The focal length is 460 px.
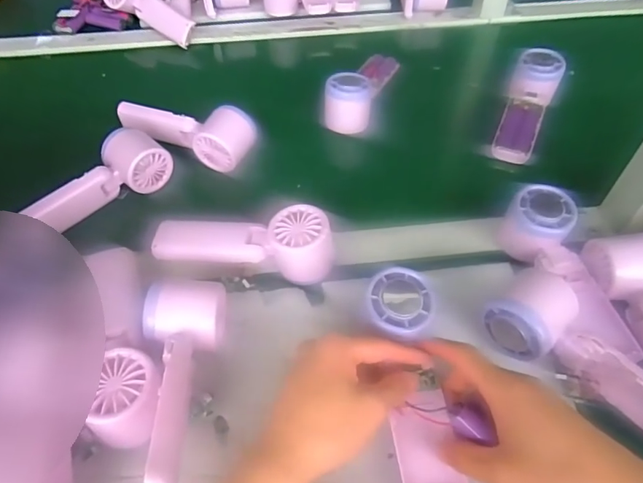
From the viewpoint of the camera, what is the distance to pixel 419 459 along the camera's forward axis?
324mm

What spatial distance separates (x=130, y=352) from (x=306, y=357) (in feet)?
0.41

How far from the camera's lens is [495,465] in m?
0.28

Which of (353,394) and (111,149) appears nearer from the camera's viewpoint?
(353,394)

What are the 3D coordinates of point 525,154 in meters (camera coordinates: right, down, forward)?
(0.233, -0.099, 0.528)

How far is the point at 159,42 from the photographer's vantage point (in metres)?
0.71

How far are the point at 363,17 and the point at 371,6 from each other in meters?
0.02

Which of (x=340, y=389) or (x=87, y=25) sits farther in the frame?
(x=87, y=25)

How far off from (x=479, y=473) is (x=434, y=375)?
73 millimetres

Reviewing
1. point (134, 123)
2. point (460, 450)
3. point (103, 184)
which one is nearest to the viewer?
point (460, 450)

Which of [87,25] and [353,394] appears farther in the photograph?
[87,25]

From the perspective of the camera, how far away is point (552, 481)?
26.0cm

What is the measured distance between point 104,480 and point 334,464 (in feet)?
0.56

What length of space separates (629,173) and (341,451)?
0.37 meters

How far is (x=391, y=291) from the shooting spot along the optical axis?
351 mm

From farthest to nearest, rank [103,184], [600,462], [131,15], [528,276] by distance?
1. [131,15]
2. [103,184]
3. [528,276]
4. [600,462]

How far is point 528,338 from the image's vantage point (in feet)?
1.12

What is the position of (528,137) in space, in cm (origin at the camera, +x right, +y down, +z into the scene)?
(23.9, -12.0, 53.6)

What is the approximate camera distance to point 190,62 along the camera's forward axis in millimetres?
742

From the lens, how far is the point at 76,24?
0.72 m

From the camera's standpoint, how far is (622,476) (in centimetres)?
24.8

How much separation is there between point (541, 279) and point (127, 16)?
0.71 metres

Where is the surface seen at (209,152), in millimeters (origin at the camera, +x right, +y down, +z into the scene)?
(-124, -98, 515)
